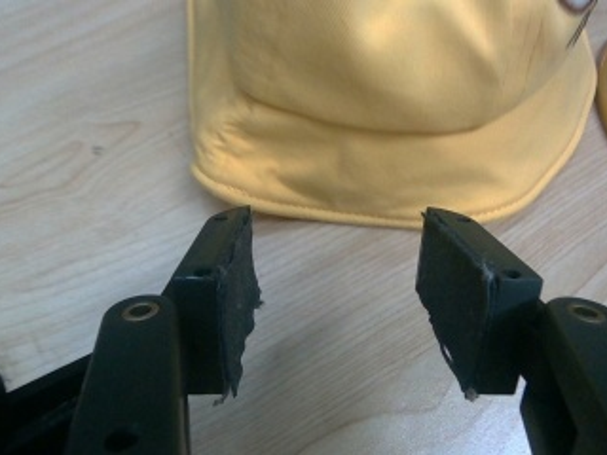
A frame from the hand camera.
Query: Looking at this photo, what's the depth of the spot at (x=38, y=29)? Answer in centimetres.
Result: 20.9 cm from the camera.
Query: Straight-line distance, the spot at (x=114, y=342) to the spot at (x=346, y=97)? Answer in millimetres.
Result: They're about 91 mm apart.
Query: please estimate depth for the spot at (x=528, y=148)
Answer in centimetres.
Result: Estimated at 16.0 cm.
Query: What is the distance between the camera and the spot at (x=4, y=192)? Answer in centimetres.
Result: Approximately 16.7 cm.
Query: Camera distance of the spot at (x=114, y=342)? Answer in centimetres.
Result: 6.4 cm or so.
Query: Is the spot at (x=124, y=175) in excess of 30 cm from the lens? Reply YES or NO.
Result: NO
